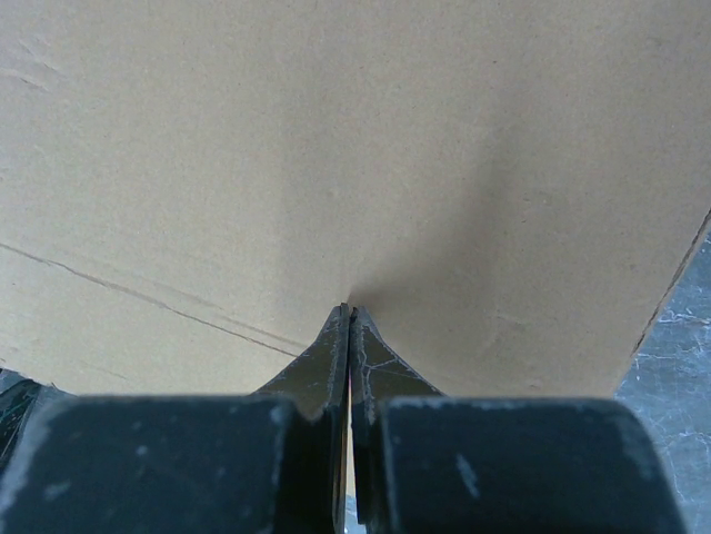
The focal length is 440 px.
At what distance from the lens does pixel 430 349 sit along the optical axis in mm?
153

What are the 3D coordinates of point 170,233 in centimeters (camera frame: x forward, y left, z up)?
(15.9, 6.8, 1.3)

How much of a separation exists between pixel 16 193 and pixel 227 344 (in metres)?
0.10

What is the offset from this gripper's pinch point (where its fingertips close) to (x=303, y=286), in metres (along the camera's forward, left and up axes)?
(0.005, 0.016, 0.010)

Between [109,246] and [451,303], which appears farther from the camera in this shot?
[109,246]

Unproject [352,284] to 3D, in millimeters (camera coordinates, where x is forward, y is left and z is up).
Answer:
(151, 1, -5)

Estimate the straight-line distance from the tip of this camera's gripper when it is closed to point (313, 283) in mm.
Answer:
18

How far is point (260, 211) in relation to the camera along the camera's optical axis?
5.92 inches

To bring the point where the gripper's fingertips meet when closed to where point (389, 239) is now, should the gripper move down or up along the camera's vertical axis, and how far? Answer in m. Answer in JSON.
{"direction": "up", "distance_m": 0.026}

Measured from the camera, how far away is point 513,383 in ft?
0.49

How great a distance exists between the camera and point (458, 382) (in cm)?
15.4

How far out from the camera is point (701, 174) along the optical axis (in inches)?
4.79

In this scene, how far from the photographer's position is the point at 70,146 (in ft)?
0.52

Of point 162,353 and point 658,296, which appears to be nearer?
point 658,296

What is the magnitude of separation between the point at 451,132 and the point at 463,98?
0.01m

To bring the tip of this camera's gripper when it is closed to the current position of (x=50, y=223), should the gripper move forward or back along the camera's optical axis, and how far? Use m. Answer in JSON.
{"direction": "forward", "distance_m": 0.019}

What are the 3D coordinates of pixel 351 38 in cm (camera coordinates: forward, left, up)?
(13.0, 0.1, 6.9)

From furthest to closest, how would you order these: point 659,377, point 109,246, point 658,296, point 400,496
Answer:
point 659,377, point 109,246, point 658,296, point 400,496

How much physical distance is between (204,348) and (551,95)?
14.9 centimetres

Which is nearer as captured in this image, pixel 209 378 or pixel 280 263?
pixel 280 263

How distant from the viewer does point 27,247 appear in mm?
173

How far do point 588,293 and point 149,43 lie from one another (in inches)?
6.46

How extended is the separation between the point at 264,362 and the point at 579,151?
12.9 centimetres

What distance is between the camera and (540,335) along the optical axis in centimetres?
14.3

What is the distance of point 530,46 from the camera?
0.12m

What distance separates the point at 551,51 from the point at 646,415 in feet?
0.60

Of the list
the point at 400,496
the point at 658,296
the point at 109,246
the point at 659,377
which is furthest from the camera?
the point at 659,377
